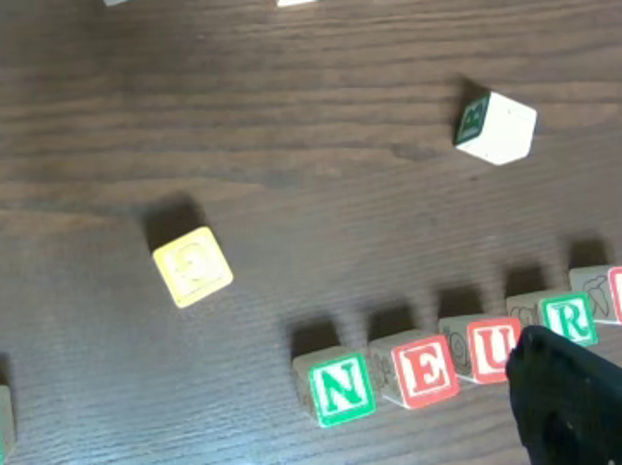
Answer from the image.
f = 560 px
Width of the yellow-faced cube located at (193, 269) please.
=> 0.030 metres
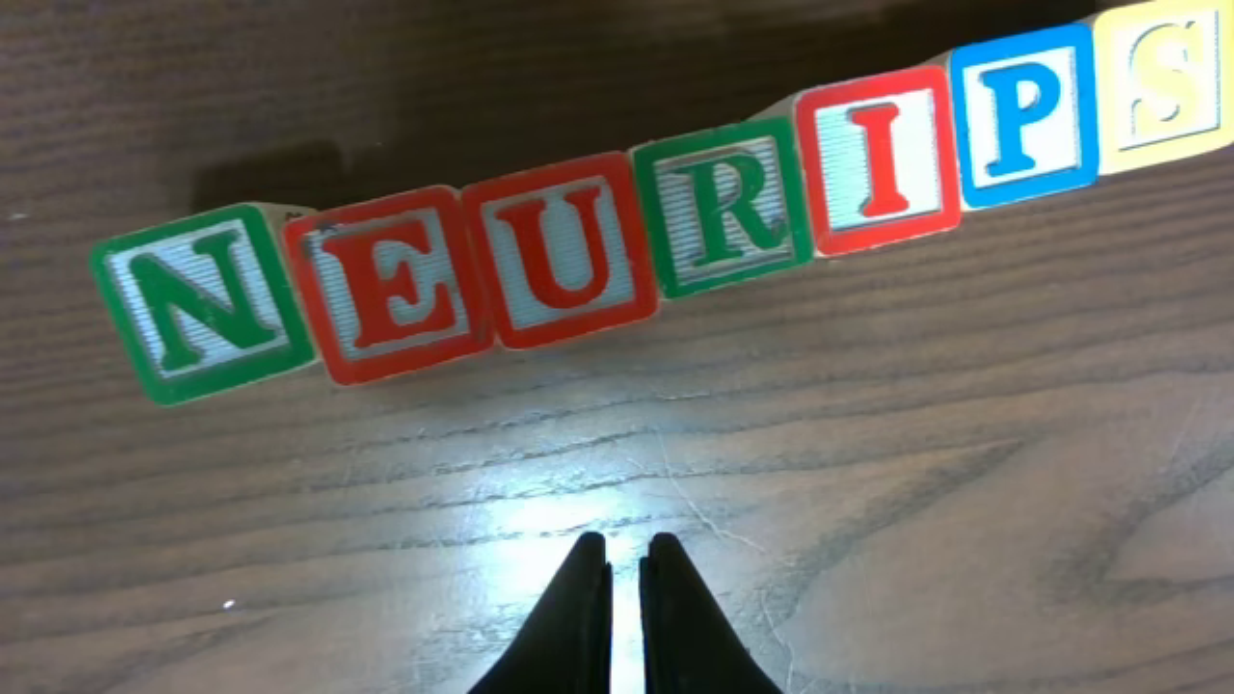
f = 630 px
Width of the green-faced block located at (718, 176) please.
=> 0.029 metres
